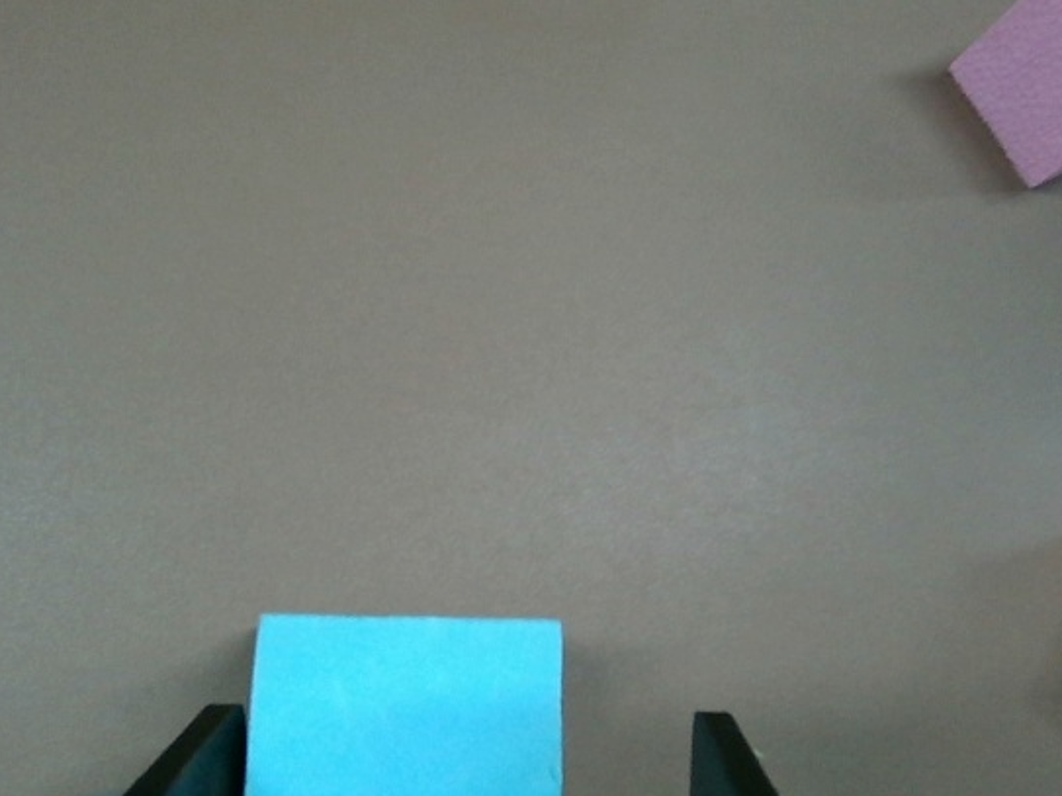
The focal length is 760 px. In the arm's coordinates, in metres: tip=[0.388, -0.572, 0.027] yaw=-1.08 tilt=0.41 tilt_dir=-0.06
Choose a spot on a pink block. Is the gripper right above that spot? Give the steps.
Pink block: pixel (1049, 77)
Going straight down, the gripper lands at: (470, 748)
Gap right in the picture ≈ 0.212 m
Gap up in the picture ≈ 0.218 m
Picture right, in the arm's axes = (cos(yaw), sin(yaw)) = (cos(-1.08), sin(-1.08)) = (0.471, -0.882)
Picture up, in the arm's axes = (-sin(yaw), cos(yaw)) = (0.882, 0.471)
Move = gap right · picture right + gap up · picture up = 0.212 · (0.471, -0.882) + 0.218 · (0.882, 0.471) = (0.292, -0.084) m
Goal = tip + move = (0.388, -0.572) + (0.292, -0.084) = (0.680, -0.656) m
Distance to move = √(0.292² + (-0.084)²) = 0.304 m
Lined up (within 0.02 m)? 0.304 ≥ 0.02, so no
